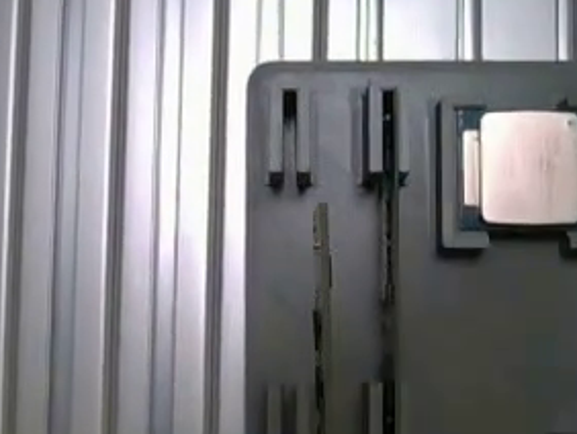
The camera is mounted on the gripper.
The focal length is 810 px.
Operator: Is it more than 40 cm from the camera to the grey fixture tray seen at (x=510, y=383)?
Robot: nope
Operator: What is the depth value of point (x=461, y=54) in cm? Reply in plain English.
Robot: The camera depth at point (x=461, y=54) is 33.2 cm.
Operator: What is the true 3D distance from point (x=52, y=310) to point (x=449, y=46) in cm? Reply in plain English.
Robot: The estimated distance from point (x=449, y=46) to point (x=52, y=310) is 18.8 cm.
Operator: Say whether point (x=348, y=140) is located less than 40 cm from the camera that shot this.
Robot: yep
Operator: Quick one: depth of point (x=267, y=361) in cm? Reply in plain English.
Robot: In this image, the depth of point (x=267, y=361) is roughly 30.2 cm.
